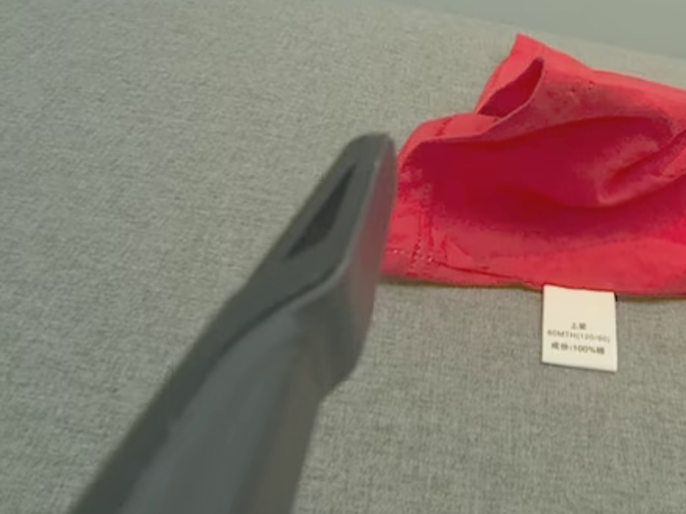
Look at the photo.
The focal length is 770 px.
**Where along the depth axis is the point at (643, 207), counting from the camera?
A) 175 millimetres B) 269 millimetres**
B)

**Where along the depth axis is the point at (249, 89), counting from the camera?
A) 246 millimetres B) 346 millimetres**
B)

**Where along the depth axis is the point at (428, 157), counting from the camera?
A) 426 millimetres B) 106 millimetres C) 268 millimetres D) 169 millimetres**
C)

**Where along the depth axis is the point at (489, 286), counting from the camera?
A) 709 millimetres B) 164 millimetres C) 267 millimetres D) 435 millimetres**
C)

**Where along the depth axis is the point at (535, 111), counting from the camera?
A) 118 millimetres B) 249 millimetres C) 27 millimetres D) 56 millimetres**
B)

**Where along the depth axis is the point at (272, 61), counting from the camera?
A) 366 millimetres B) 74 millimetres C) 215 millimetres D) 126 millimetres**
A)

